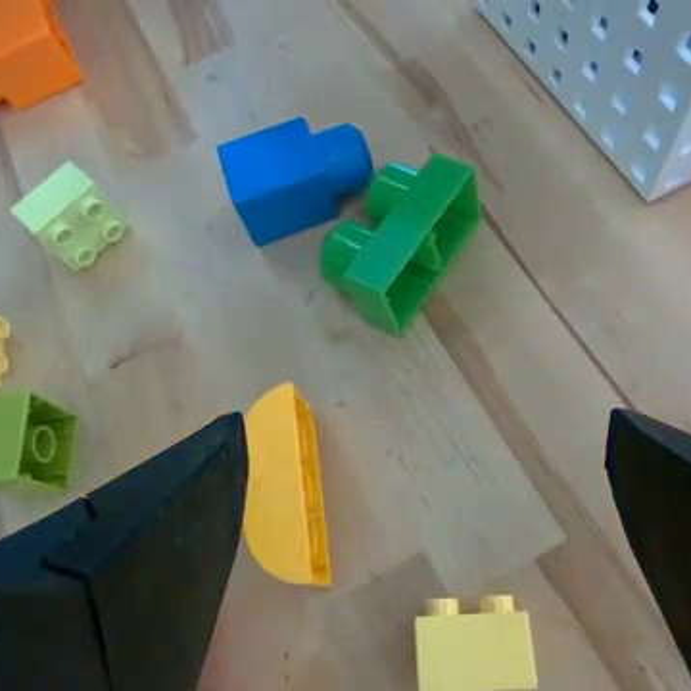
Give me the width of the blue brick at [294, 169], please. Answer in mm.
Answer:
Around 59 mm.
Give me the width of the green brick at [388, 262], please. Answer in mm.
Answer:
Around 41 mm.
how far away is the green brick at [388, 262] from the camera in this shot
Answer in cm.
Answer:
Around 22.3 cm.
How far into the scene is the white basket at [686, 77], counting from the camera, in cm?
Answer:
Around 20.0 cm.
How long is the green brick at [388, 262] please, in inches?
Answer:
Around 2.6 in.
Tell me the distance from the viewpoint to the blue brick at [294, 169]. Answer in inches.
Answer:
Around 9.7 in.
